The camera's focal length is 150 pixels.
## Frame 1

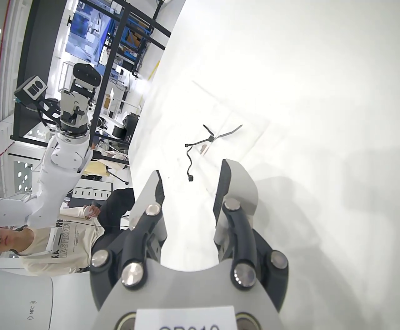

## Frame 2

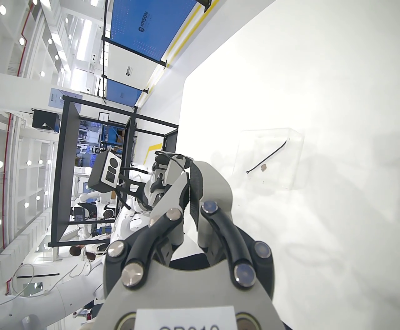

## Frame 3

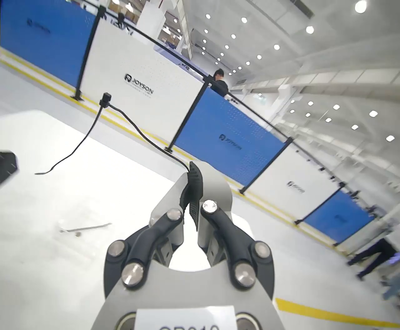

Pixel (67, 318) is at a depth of 8.3 in.
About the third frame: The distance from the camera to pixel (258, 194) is 107.0 in.
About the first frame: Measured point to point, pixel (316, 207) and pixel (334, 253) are 1.1 in apart.
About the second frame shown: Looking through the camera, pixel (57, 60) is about 145.3 in away.
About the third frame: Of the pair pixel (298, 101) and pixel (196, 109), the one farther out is pixel (298, 101).
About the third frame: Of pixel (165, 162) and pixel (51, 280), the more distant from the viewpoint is pixel (165, 162).
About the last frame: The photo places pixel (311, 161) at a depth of 91.6 in.
